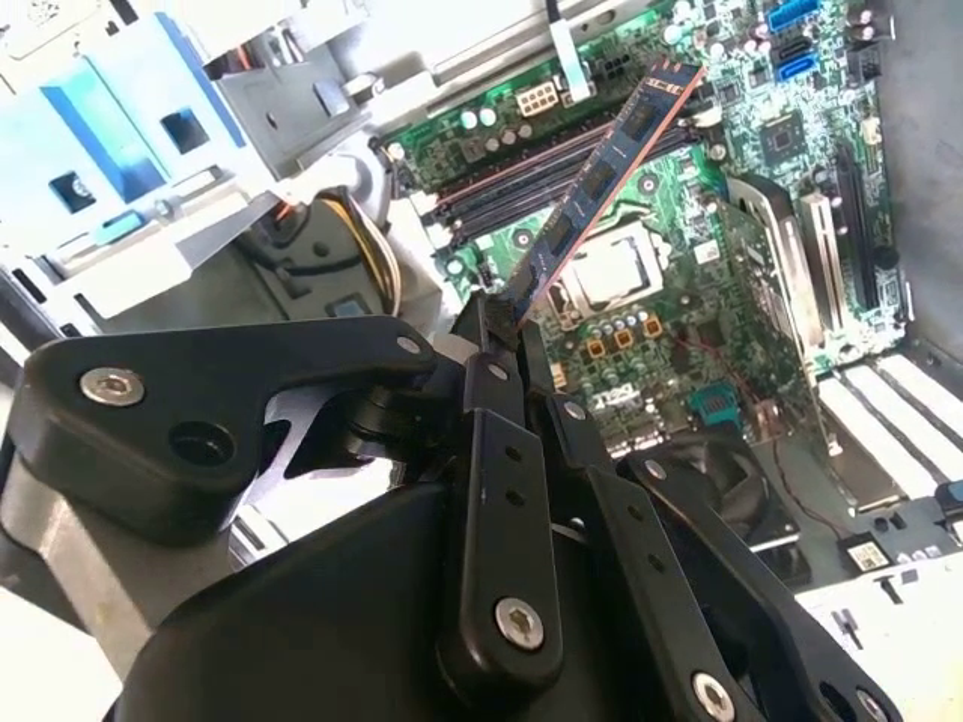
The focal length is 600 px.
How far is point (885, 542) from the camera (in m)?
0.270
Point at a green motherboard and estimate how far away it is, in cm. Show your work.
Pixel: (673, 337)
Endpoints: (599, 37), (789, 425)
Span in the image = √((789 - 599)² + (425 - 37)²) = 432 px
True span ≈ 25.0 cm
Distance = focal length × true span / span in the image = 600 × 25.0 / 432 = 34.7 cm
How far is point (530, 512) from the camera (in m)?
0.080
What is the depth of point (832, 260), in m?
0.332
